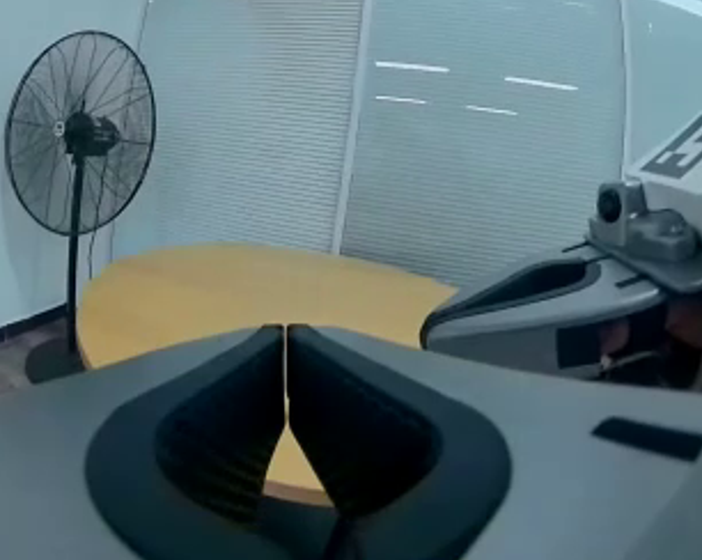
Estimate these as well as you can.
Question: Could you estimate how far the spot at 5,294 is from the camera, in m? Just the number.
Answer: 1.21

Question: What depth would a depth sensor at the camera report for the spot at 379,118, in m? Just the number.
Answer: 1.29

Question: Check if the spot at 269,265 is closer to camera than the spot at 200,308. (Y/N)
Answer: N

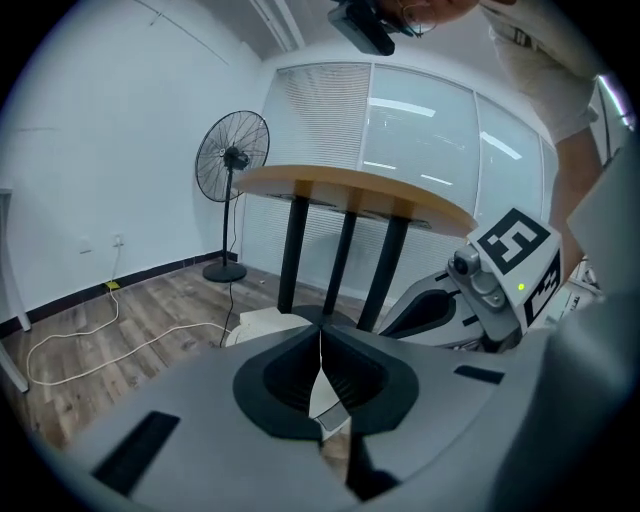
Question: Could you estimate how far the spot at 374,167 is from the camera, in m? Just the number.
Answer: 1.17

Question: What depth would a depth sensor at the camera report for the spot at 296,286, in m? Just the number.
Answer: 1.44

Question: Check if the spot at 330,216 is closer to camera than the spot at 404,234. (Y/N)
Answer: N

